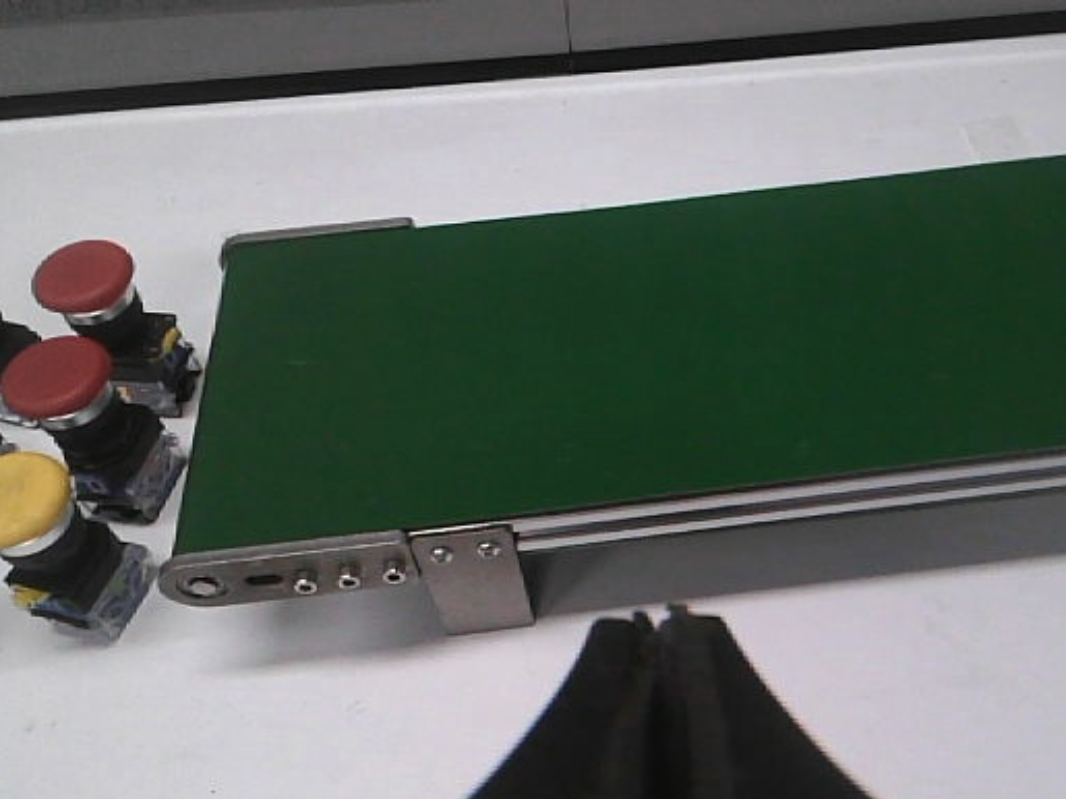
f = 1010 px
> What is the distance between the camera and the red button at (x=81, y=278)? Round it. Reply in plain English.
40 centimetres from the camera.
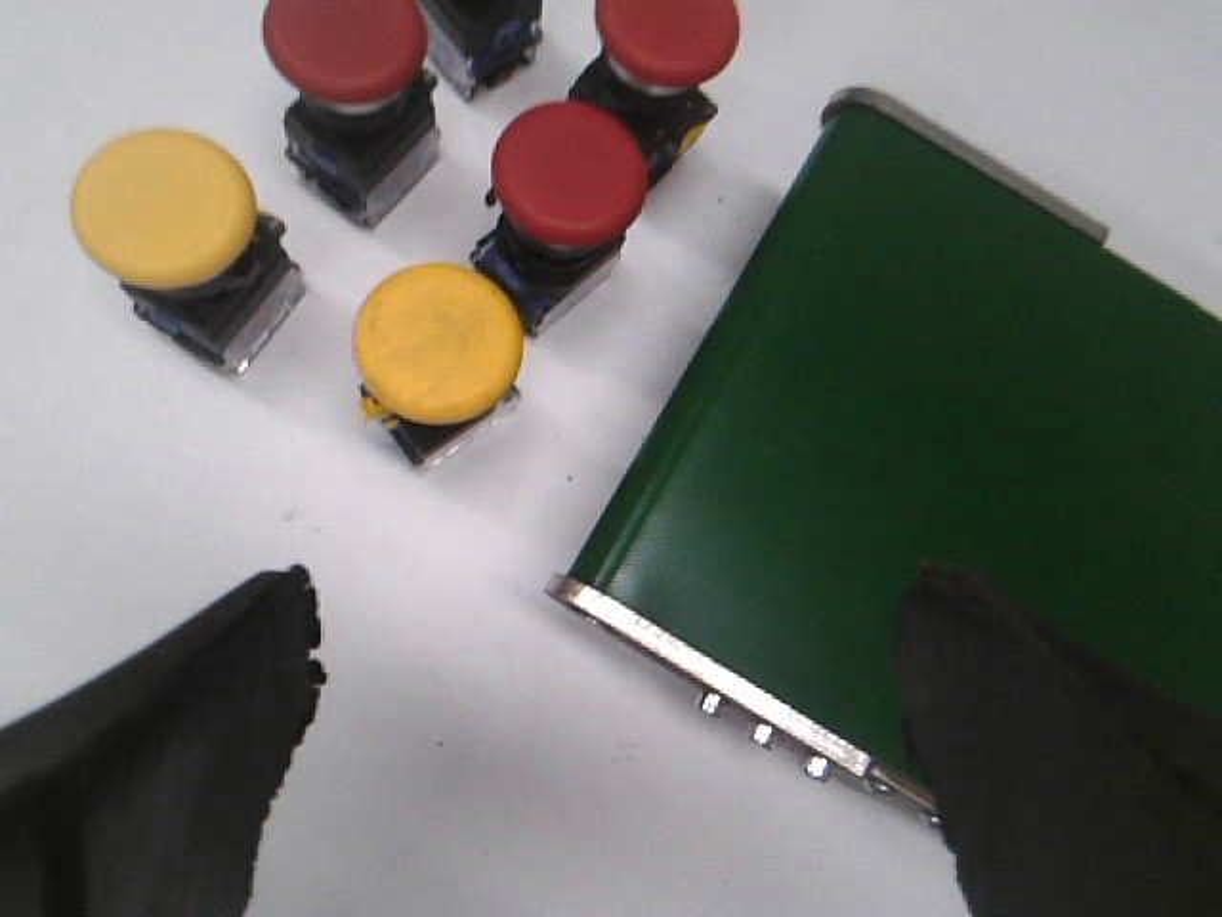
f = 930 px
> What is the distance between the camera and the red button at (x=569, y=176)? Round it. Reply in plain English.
23 centimetres from the camera.
